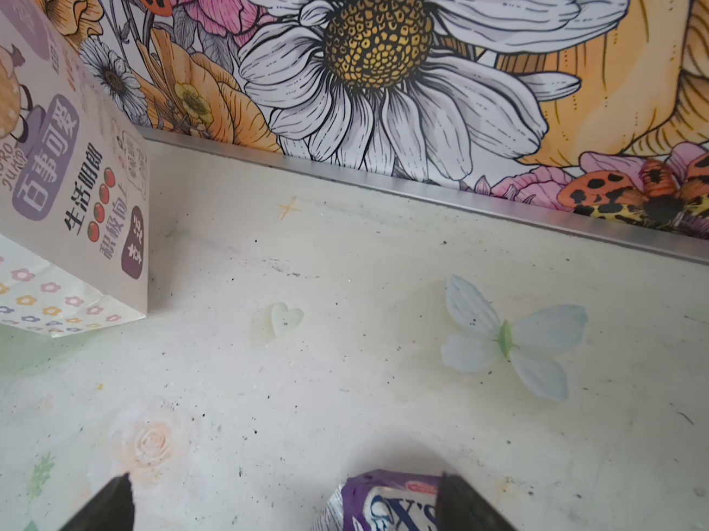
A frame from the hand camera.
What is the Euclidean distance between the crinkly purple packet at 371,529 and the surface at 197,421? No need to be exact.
170 mm
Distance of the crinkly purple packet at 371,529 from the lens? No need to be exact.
208 mm
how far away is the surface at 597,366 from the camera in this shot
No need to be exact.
306 mm
